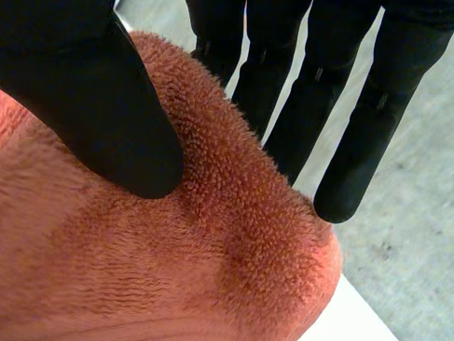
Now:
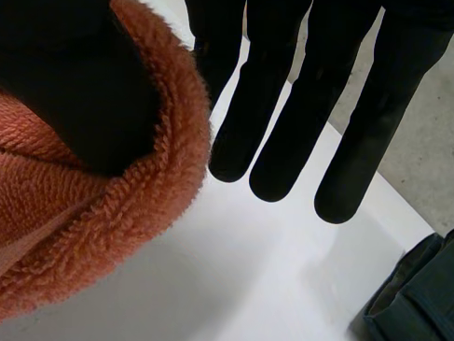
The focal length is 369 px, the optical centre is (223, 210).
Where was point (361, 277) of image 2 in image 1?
out of view
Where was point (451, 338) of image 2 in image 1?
out of view
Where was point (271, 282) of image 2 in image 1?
out of view
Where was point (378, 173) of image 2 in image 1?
out of view
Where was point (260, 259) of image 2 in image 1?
out of view
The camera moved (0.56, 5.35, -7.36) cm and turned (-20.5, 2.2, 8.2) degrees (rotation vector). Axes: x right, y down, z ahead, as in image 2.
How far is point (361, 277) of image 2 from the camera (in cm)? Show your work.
Same point in image 1: out of view, so can't triangulate
Estimated depth: about 35.5 cm
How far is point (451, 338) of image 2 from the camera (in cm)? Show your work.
Same point in image 1: out of view, so can't triangulate
Estimated depth: about 26.5 cm
